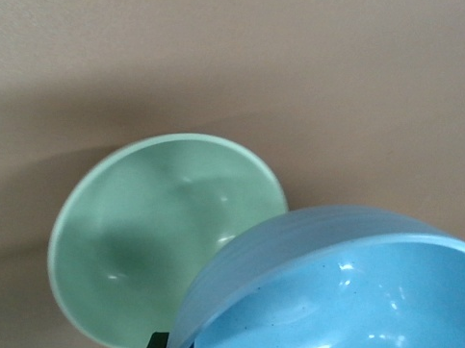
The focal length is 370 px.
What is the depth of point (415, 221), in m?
0.122
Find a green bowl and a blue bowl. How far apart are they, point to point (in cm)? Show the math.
Green bowl: at (157, 208), depth ≈ 24.8 cm
Blue bowl: at (358, 310), depth ≈ 17.2 cm
Gap across the image ≈ 11.2 cm
Depth gap = 24.8 - 17.2 = 7.6 cm
Straight-line distance = √(gap across the image² + depth gap²) = √(11.2² + 7.6²) = 13.5 cm
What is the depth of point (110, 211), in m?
0.236
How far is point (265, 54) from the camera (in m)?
0.237
